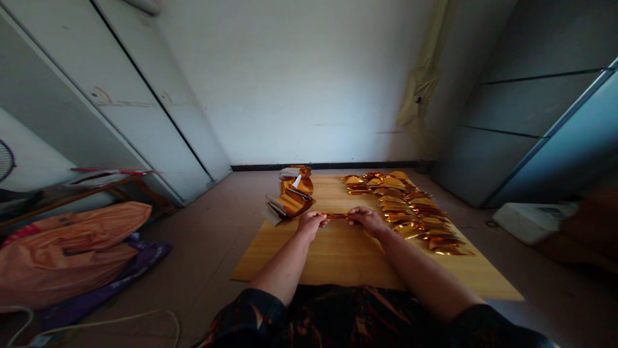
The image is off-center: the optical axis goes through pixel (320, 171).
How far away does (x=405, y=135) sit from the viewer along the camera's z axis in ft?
5.47

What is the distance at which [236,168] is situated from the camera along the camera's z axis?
2.07m

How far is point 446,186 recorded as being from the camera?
1502mm

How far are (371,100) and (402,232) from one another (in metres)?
1.55

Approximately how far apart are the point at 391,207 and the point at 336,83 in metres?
1.49

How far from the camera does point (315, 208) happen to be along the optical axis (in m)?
0.57

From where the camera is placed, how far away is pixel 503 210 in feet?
3.43

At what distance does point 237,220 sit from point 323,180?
92.4cm

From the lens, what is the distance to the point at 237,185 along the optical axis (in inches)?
68.49

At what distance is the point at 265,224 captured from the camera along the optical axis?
502 mm

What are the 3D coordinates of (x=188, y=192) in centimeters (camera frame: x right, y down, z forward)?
(-127.5, 26.7, 146.5)

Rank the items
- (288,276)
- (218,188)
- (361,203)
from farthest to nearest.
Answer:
(218,188) > (361,203) > (288,276)

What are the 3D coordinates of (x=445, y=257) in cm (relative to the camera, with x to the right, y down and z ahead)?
(30.7, 27.9, 37.3)

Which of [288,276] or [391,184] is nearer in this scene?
[288,276]

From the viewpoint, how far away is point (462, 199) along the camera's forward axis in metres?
1.33

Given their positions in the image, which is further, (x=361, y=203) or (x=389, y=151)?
(x=389, y=151)

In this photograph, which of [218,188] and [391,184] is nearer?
[391,184]

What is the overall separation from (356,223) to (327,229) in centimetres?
9.3

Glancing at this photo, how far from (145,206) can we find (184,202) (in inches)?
18.58

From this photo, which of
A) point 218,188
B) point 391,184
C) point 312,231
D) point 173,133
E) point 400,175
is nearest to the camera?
point 312,231

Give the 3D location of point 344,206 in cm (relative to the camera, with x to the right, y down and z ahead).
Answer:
(9.0, 17.0, 56.8)

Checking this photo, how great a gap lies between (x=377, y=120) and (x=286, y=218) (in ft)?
5.13

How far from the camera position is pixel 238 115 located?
161.0 centimetres
